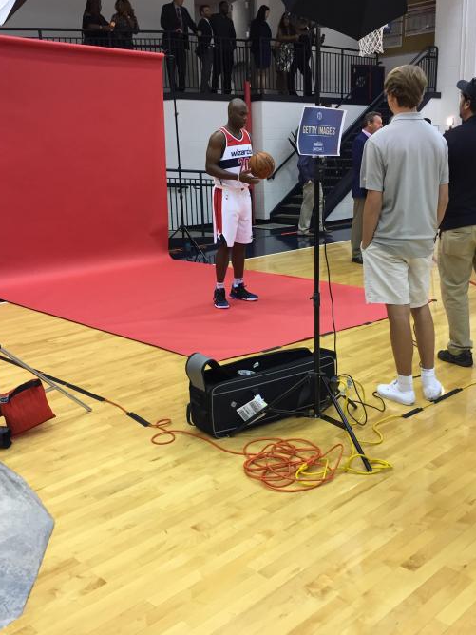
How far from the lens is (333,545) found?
2.21 meters

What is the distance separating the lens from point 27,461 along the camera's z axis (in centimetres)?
291

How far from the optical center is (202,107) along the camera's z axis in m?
10.7

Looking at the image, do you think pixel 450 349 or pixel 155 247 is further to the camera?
pixel 155 247

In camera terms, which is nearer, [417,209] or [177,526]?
[177,526]

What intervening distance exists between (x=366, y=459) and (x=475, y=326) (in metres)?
2.42

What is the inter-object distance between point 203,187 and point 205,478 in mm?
8662

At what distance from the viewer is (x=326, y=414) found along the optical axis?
3.25 m

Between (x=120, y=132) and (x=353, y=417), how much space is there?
5057 millimetres

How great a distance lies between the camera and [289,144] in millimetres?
11790

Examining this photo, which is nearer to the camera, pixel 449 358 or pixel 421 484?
pixel 421 484

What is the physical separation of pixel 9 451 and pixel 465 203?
106 inches

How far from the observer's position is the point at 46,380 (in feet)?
10.9

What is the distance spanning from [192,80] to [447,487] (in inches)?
439

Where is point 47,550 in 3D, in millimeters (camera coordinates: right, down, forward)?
(-649, 797, 2241)

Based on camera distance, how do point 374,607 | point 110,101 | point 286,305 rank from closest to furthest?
1. point 374,607
2. point 286,305
3. point 110,101

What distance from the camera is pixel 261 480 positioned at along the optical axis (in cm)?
267

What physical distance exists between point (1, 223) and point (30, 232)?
33cm

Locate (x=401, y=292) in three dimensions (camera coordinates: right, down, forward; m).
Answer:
(0.79, -0.12, 3.11)

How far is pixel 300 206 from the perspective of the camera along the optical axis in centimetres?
1147

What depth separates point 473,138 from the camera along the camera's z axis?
11.4ft

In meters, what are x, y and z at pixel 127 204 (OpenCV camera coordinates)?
(-1.26, -1.28, 7.39)

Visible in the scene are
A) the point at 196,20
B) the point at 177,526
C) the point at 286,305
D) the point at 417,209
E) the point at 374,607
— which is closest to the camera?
the point at 374,607
